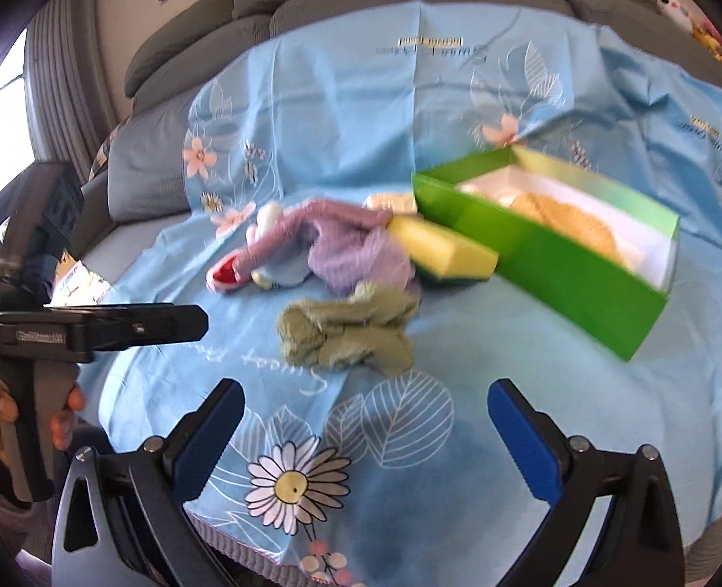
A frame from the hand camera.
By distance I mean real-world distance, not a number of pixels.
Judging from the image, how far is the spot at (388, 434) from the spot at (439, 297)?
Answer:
12.8 cm
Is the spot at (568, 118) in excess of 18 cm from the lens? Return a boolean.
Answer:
True
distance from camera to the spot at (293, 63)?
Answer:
38.9 cm
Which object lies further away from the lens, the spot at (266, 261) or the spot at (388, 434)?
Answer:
The spot at (266, 261)
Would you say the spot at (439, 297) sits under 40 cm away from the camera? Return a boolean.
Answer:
True
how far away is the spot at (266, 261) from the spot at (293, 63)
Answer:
41.5 cm
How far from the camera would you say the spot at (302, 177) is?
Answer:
49.5 cm
